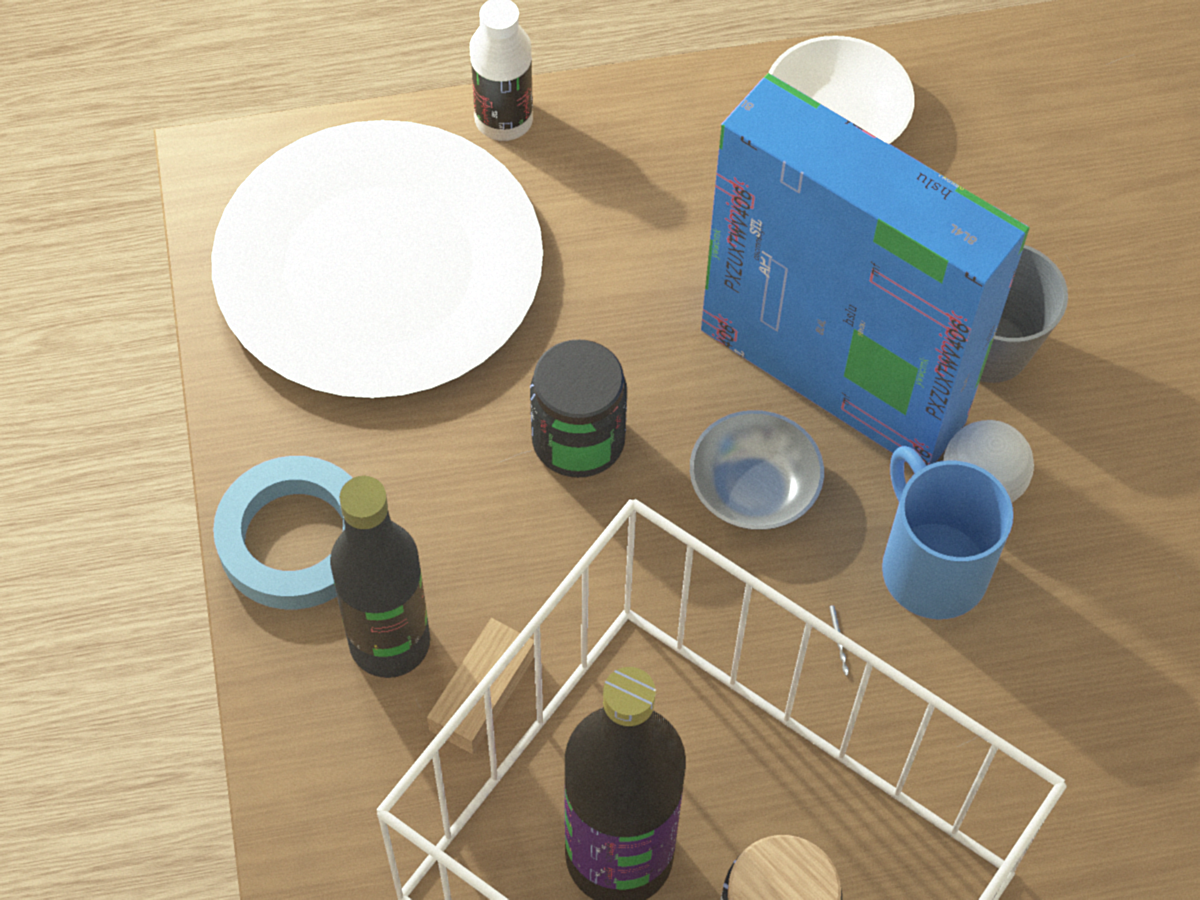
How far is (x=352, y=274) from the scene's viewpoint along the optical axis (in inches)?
68.45

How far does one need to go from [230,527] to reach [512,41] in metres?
0.444

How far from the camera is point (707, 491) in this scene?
1.639 m

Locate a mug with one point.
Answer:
(949,526)

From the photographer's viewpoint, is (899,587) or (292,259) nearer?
(899,587)

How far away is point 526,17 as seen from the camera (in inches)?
115.33

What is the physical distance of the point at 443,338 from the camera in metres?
1.706

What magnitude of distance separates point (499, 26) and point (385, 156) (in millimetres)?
159

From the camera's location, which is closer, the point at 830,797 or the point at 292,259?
the point at 830,797

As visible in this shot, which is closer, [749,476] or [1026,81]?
[749,476]

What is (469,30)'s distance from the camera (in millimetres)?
2918

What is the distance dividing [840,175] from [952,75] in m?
0.425

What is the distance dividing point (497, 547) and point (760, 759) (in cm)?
25.4

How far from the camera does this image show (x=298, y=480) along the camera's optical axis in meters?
1.630

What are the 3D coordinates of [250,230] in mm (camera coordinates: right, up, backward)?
(-281, 176, -1746)

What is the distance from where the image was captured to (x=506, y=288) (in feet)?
5.653

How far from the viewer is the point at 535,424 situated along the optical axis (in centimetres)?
161.9

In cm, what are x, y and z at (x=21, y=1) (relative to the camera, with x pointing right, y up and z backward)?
(-78.0, 60.5, -293.3)
